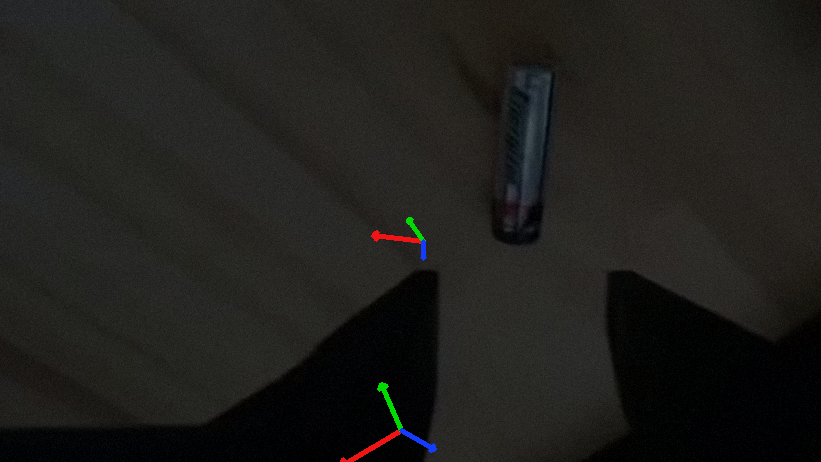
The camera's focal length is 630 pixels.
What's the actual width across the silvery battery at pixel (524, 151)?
13 millimeters

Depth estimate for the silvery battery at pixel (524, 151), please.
167 millimeters

